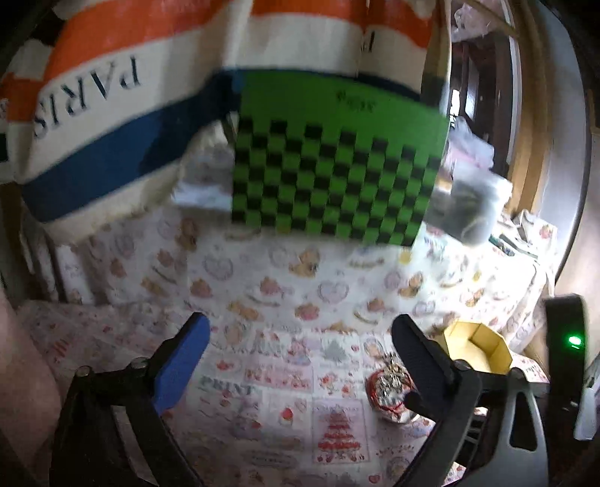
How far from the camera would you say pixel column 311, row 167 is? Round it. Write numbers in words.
seventeen centimetres
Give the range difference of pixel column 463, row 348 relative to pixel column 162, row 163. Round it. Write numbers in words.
seven centimetres
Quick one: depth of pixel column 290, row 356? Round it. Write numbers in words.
twenty-four centimetres
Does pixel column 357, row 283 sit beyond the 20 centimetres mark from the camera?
yes
